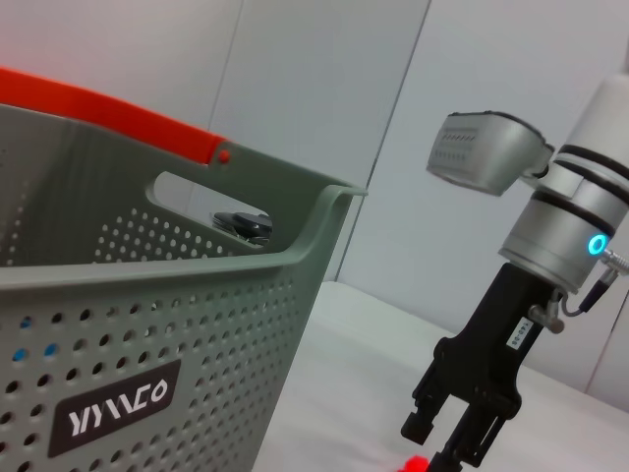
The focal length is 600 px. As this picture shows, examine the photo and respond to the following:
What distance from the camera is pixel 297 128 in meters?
0.731

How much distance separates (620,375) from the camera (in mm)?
798

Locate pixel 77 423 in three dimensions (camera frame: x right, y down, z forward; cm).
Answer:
(-7.7, 6.1, 20.2)

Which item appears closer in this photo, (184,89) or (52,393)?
(52,393)

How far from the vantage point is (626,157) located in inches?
14.69

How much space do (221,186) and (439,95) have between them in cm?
55.9

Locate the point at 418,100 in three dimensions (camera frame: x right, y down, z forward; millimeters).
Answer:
(164, -209, 898)

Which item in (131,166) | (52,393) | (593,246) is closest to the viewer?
(52,393)

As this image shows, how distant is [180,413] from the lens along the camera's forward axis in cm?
25.6

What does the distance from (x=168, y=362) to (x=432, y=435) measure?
1.175 feet

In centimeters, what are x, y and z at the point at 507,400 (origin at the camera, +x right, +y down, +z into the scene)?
(12.9, 10.4, 39.0)

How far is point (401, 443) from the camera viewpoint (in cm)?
49.2

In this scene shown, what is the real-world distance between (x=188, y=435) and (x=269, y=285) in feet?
0.249

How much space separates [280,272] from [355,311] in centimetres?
55.2

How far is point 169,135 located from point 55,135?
8.2 cm

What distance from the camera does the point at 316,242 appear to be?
0.974ft

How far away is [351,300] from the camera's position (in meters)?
0.876

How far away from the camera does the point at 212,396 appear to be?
0.904ft

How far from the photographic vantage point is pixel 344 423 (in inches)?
19.51

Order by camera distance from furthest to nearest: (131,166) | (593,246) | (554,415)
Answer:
(554,415)
(131,166)
(593,246)

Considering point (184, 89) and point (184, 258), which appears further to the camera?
point (184, 89)

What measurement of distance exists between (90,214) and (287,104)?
31.2 cm

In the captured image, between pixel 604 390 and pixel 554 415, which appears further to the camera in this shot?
pixel 604 390
